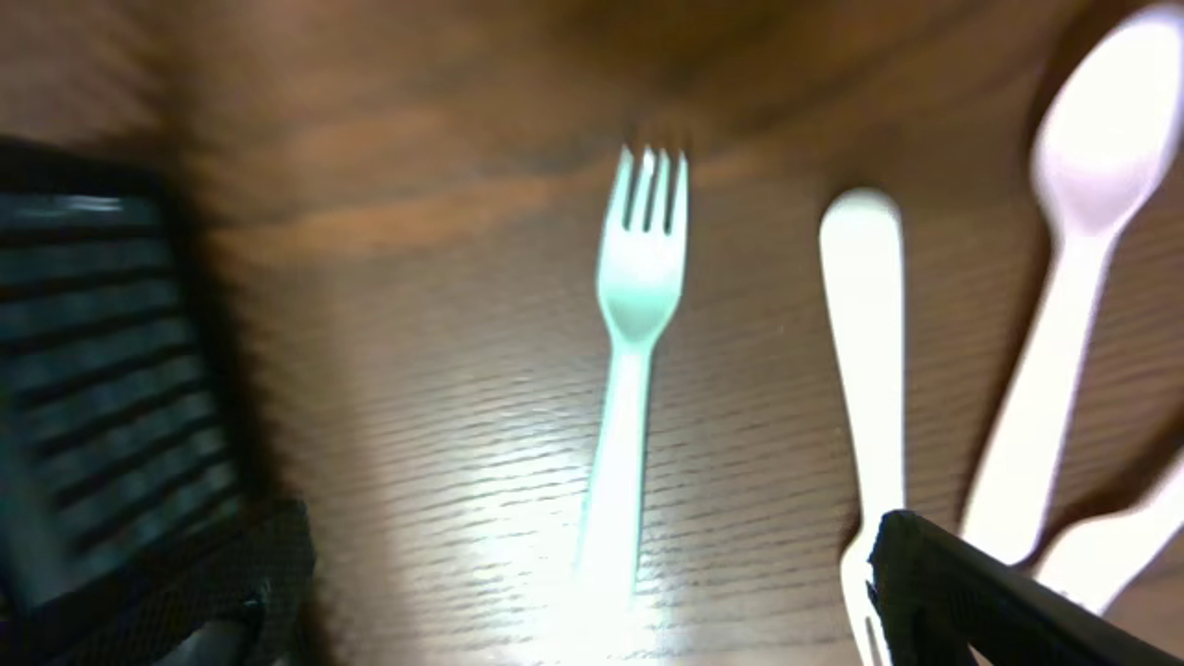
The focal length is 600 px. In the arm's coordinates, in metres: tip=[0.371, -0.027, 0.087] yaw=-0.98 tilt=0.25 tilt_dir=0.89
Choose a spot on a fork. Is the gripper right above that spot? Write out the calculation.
Fork: at (637, 317)
Where the gripper would land: (612, 376)
Offset right in the image ≈ 0.008 m
Offset up in the image ≈ 0.020 m
Image right, in the arm's axes = (cos(yaw), sin(yaw)) = (cos(-0.98), sin(-0.98)) = (0.557, -0.830)
Image up, in the arm's axes = (-sin(yaw), cos(yaw)) = (0.830, 0.557)
Move = offset right × image right + offset up × image up = 0.008 × (0.557, -0.830) + 0.020 × (0.830, 0.557) = (0.021, 0.005) m
New position = tip + move = (0.371, -0.027) + (0.021, 0.005) = (0.392, -0.022) m
Distance to move = √(0.021² + 0.005²) = 0.022 m
Lined up (within 0.02 m)? 0.022 ≥ 0.02, so no
